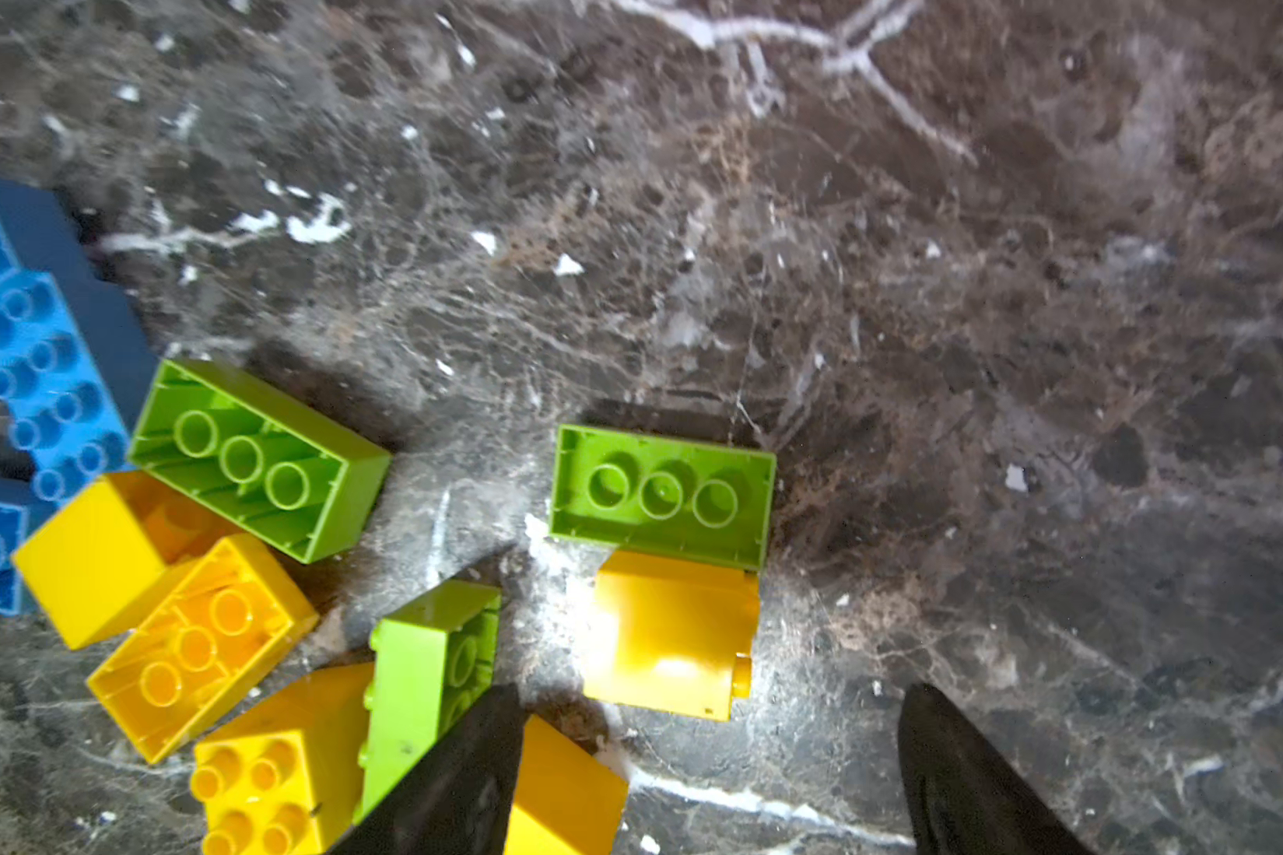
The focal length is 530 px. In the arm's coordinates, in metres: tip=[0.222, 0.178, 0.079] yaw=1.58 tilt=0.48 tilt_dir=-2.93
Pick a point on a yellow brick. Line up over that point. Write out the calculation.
Yellow brick: at (667, 632)
Where the gripper would land: (717, 625)
Gap right in the image ≈ -0.012 m
Gap up in the image ≈ -0.002 m
Image right, in the arm's axes = (cos(yaw), sin(yaw)) = (cos(1.58), sin(1.58)) = (-0.009, 1.000)
Image up, in the arm's axes = (-sin(yaw), cos(yaw)) = (-1.000, -0.009)
Move = gap right × image right + gap up × image up = -0.012 × (-0.009, 1.000) + (-0.002) × (-1.000, -0.009) = (0.002, -0.012) m
Target = tip + move = (0.222, 0.178) + (0.002, -0.012) = (0.224, 0.166) m
Length of the move = √(0.002² + (-0.012)²) = 0.012 m
Lined up before the move (within 0.02 m)? 0.012 < 0.02, so yes
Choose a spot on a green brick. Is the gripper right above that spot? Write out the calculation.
Green brick: at (660, 496)
Where the gripper would land: (717, 625)
Gap right in the image ≈ -0.019 m
Gap up in the image ≈ 0.027 m
Image right, in the arm's axes = (cos(yaw), sin(yaw)) = (cos(1.58), sin(1.58)) = (-0.009, 1.000)
Image up, in the arm's axes = (-sin(yaw), cos(yaw)) = (-1.000, -0.009)
Move = gap right × image right + gap up × image up = -0.019 × (-0.009, 1.000) + 0.027 × (-1.000, -0.009) = (-0.027, -0.019) m
Target = tip + move = (0.222, 0.178) + (-0.027, -0.019) = (0.195, 0.159) m
Length of the move = √((-0.027)² + (-0.019)²) = 0.033 m
Lined up (within 0.02 m)? 0.033 ≥ 0.02, so no
